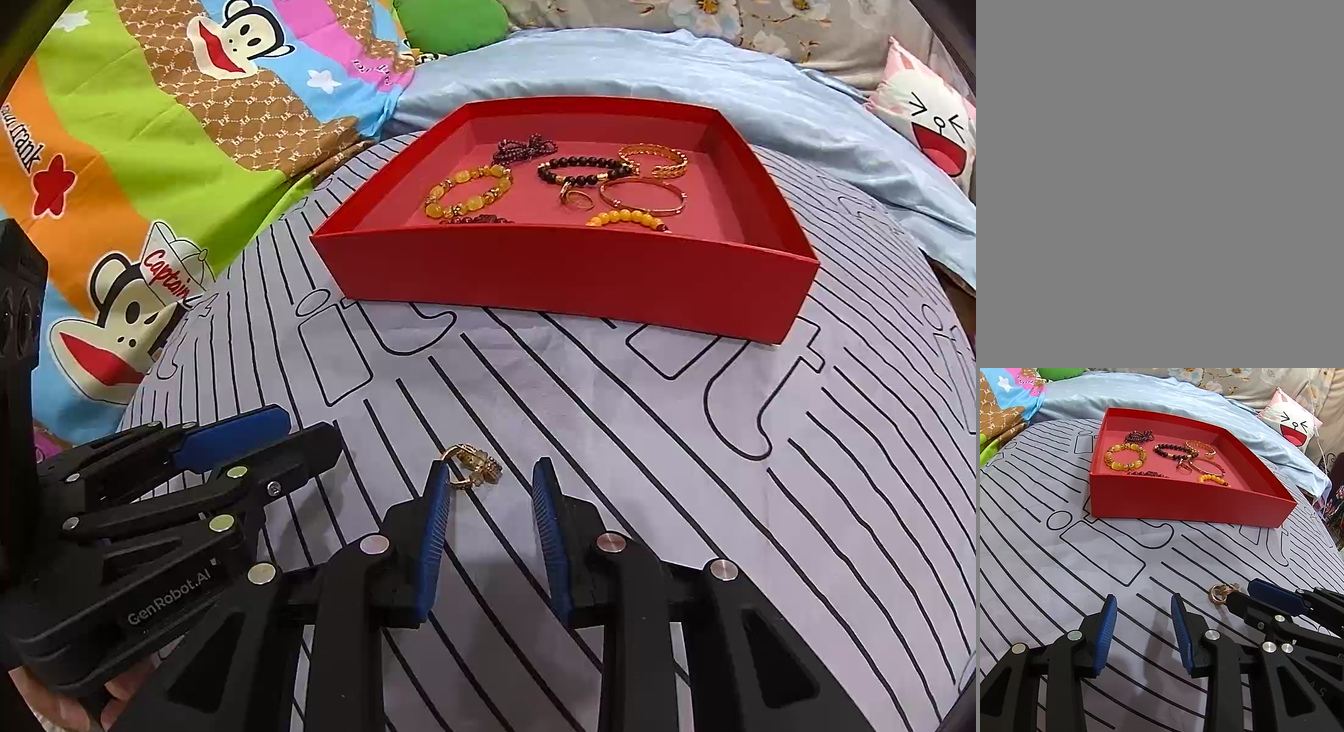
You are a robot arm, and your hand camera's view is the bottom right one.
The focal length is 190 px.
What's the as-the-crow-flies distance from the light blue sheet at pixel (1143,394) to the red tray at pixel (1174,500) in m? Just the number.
0.509
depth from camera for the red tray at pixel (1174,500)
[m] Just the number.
0.167
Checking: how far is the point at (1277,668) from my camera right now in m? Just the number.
0.057
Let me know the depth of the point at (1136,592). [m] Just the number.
0.141
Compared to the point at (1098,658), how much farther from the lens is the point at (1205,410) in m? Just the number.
0.415
